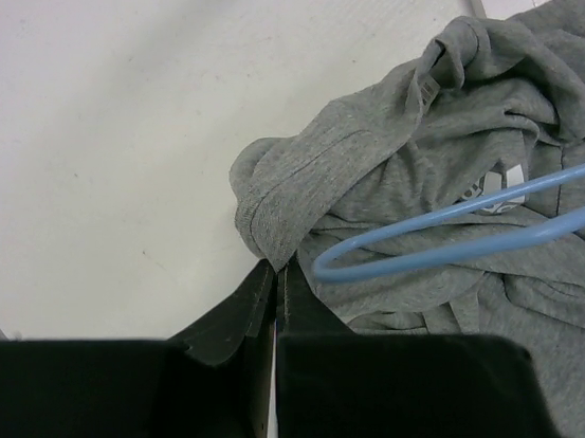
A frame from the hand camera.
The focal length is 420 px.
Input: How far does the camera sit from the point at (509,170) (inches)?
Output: Approx. 8.7 in
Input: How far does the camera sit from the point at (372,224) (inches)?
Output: Approx. 8.9 in
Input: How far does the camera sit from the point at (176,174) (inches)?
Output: Approx. 13.3 in
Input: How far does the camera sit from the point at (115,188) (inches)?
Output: Approx. 13.9 in
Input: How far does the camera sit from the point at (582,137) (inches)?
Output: Approx. 9.4 in
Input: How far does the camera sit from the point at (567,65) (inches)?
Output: Approx. 8.9 in
